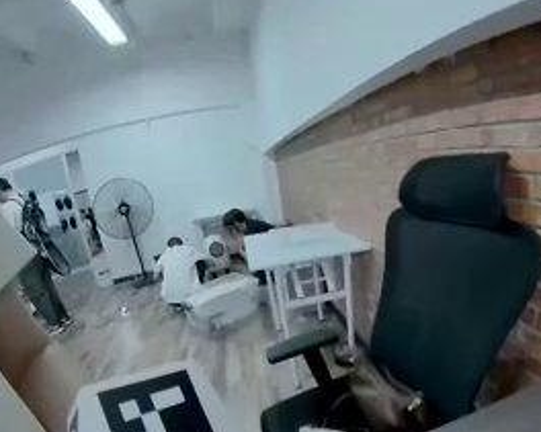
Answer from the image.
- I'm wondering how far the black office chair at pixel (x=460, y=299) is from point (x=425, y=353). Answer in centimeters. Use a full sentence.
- As the crow flies, point (x=425, y=353) to the black office chair at pixel (x=460, y=299) is 18.3 centimeters.
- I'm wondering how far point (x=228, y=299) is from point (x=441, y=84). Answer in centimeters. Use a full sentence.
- As the crow flies, point (x=441, y=84) to point (x=228, y=299) is 214.9 centimeters.
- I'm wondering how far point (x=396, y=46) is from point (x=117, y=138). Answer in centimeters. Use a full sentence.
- As the crow flies, point (x=117, y=138) to point (x=396, y=46) is 402.1 centimeters.
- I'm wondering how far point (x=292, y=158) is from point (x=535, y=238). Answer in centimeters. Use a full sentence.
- As the crow flies, point (x=535, y=238) to point (x=292, y=158) is 268.6 centimeters.
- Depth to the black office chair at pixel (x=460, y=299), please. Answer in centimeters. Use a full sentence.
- In camera coordinates, the black office chair at pixel (x=460, y=299) has a depth of 61.9 centimeters.
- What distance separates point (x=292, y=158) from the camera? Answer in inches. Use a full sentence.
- From the lens, point (x=292, y=158) is about 121.2 inches away.
